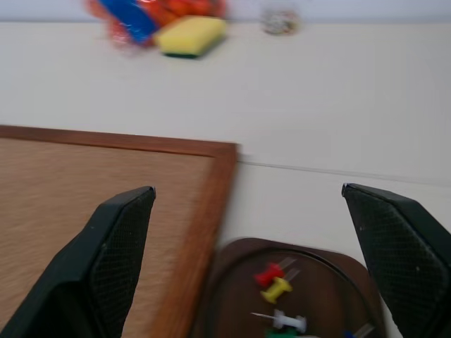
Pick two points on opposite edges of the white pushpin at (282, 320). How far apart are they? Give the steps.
Real span ≈ 2.6 cm
Edges: (254, 312), (306, 327)
Apparent span = √((306 - 254)² + (327 - 312)²) = 54 px
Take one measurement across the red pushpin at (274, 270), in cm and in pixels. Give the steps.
Real span ≈ 2.6 cm
Edges: (256, 282), (293, 259)
Apparent span = √((293 - 256)² + (282 - 259)²) = 44 px
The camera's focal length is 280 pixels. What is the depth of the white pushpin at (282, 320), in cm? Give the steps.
Distance = focal length · real span / apparent span = 280 · 2.6 / 54 = 13.5 cm
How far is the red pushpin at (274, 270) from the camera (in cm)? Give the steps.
Distance = focal length · real span / apparent span = 280 · 2.6 / 44 = 16.5 cm
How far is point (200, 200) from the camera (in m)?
0.191
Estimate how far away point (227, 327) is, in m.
0.136
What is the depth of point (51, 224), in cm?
18.6
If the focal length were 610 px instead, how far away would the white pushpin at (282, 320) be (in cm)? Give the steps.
Distance = focal length · real span / apparent span = 610 · 2.6 / 54 = 29.4 cm
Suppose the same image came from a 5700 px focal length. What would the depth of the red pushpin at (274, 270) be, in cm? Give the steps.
Distance = focal length · real span / apparent span = 5700 · 2.6 / 44 = 336.8 cm
